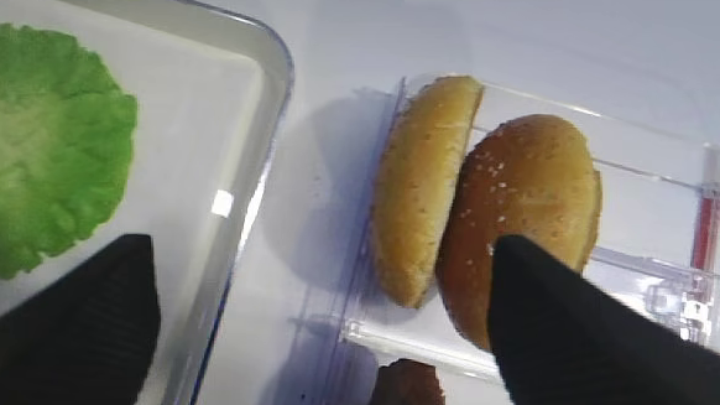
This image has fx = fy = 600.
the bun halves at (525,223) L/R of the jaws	right
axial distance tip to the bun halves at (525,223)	76 millimeters
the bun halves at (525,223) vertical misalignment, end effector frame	down 33 millimeters
